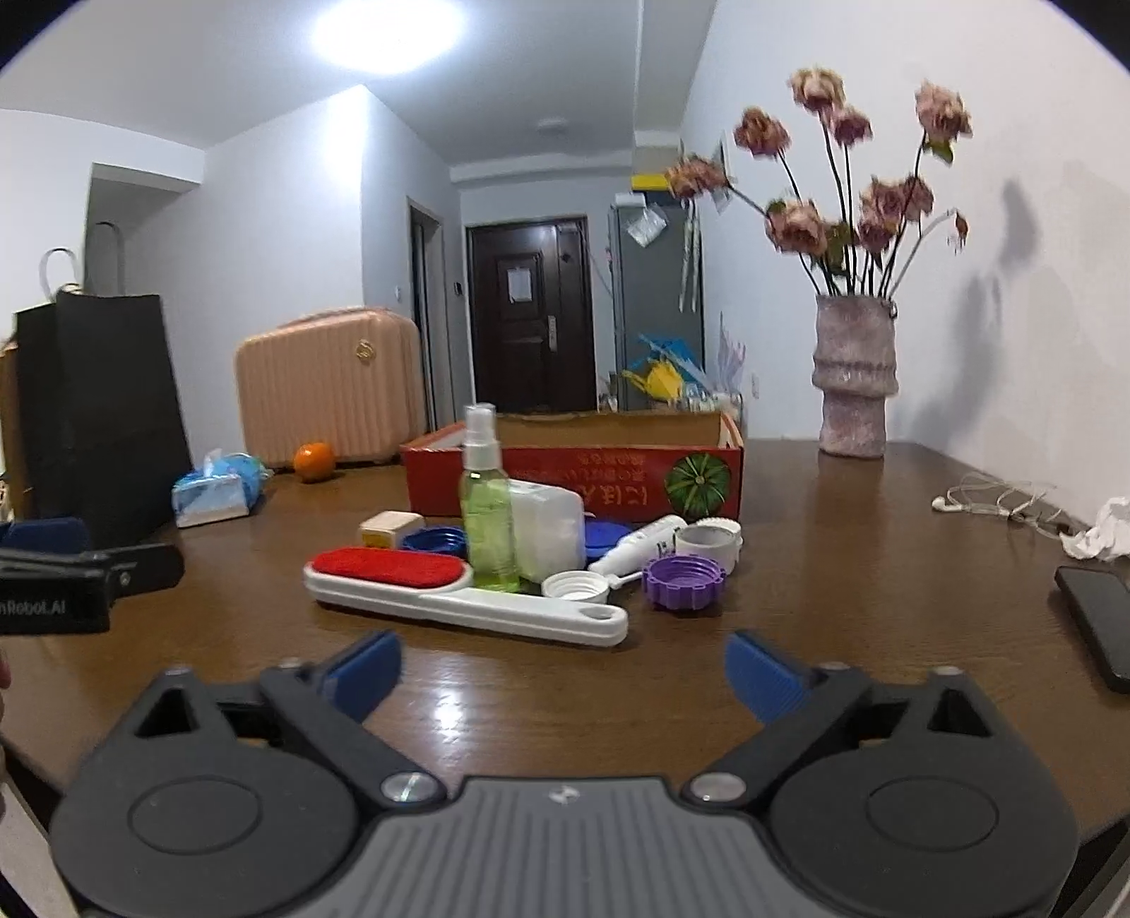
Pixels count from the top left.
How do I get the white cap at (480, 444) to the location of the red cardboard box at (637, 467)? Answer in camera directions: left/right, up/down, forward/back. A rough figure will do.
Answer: 0.12 meters right / 0.00 meters down / 0.14 meters forward.
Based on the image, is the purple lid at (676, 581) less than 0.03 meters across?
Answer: No.
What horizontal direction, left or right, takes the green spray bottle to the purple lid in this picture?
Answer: Right.
